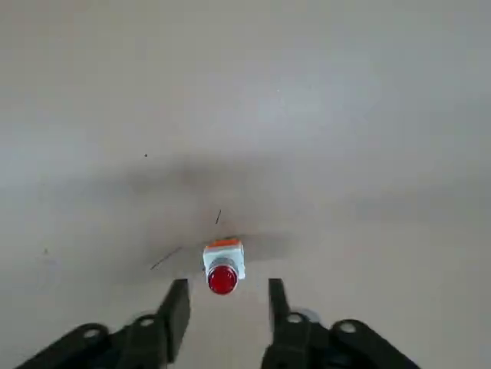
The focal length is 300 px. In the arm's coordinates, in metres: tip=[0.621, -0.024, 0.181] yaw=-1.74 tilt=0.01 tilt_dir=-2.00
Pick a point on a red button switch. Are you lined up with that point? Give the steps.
Red button switch: pixel (223, 267)
Spot straight below the gripper: (237, 216)
Gap right in the image: about -0.010 m
Gap up in the image: about -0.028 m
Image right, in the arm's axes = (cos(yaw), sin(yaw)) = (cos(-1.74), sin(-1.74)) = (-0.168, -0.986)
Image up, in the arm's axes = (-sin(yaw), cos(yaw)) = (0.986, -0.168)
Move = gap right * image right + gap up * image up = -0.010 * (-0.168, -0.986) + (-0.028) * (0.986, -0.168) = (-0.026, 0.015) m
New position = tip + move = (0.621, -0.024) + (-0.026, 0.015) = (0.595, -0.009) m
Distance to move = sqrt((-0.026)^2 + 0.015^2) = 0.030 m
Lined up (within 0.02 m)? 0.030 >= 0.02, so no
